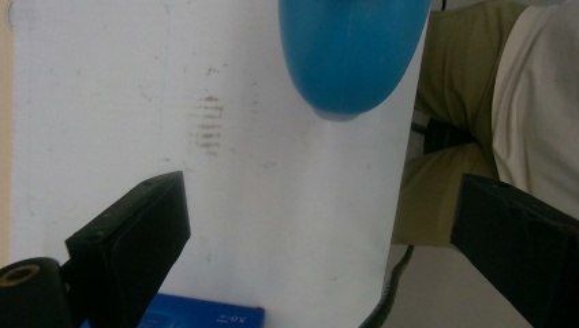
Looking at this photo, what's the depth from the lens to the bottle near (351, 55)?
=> The bottle near (351, 55) lies at roughly 10.3 centimetres from the camera.
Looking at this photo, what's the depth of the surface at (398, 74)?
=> The surface at (398, 74) lies at roughly 11.4 centimetres from the camera.
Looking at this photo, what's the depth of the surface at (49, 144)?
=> The surface at (49, 144) lies at roughly 38.3 centimetres from the camera.
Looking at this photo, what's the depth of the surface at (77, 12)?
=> The surface at (77, 12) lies at roughly 36.2 centimetres from the camera.
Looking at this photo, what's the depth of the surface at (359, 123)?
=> The surface at (359, 123) lies at roughly 34.8 centimetres from the camera.
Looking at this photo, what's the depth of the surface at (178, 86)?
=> The surface at (178, 86) lies at roughly 36.1 centimetres from the camera.
